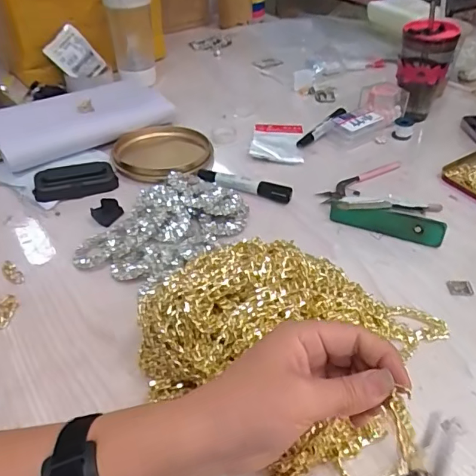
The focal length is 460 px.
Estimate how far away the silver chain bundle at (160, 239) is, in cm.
56.0
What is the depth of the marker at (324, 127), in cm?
75.2
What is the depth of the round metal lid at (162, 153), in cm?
70.4
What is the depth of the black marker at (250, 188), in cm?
63.8
